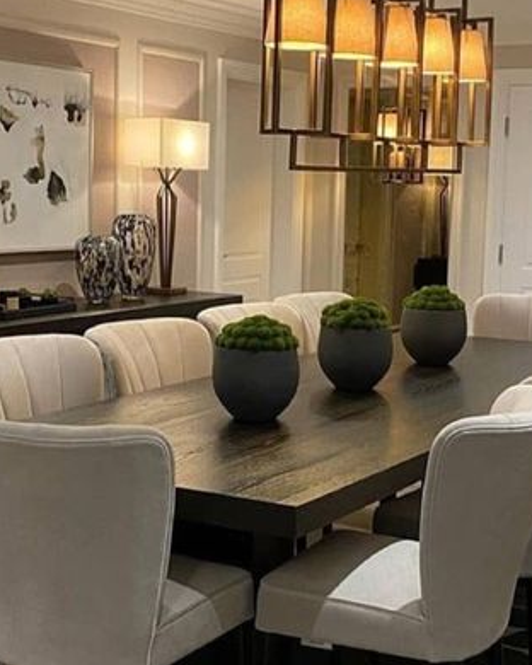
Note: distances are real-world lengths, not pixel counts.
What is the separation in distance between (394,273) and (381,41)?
6.25m

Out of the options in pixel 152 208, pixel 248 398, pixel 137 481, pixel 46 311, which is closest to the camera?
pixel 137 481

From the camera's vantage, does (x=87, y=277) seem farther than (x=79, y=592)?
Yes

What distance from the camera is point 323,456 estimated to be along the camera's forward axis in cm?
314

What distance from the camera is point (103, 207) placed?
6.31m

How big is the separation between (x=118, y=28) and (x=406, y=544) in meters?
3.83

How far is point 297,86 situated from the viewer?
814 centimetres

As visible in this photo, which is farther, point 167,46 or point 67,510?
point 167,46

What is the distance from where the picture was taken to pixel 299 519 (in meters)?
2.65

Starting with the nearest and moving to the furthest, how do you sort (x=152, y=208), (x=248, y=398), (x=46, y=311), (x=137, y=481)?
(x=137, y=481) → (x=248, y=398) → (x=46, y=311) → (x=152, y=208)

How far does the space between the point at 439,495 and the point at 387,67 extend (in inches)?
81.8

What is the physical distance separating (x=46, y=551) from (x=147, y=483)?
0.89ft

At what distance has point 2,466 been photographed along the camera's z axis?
2.61 meters

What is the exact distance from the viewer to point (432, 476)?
107 inches

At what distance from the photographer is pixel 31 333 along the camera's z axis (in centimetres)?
523

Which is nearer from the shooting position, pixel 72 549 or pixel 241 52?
pixel 72 549

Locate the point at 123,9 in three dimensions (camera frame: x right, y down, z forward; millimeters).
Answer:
(-689, -1563, 6349)

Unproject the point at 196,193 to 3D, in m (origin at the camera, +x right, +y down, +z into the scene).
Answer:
(-0.37, -0.75, 7.03)

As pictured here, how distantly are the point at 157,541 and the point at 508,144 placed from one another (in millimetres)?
5617

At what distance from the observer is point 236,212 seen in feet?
24.4

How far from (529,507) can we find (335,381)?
1226 millimetres

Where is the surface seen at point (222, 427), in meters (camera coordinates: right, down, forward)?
(-0.12, 0.25, 3.46)

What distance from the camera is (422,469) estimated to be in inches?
125
